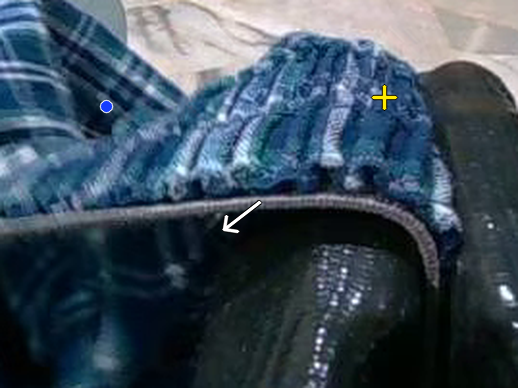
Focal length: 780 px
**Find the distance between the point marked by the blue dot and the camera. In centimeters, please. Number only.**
16.1

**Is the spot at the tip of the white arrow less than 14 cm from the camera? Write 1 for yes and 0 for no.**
1

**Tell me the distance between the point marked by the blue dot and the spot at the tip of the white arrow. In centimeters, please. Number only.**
9.4

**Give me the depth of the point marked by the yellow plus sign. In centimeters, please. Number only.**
7.2

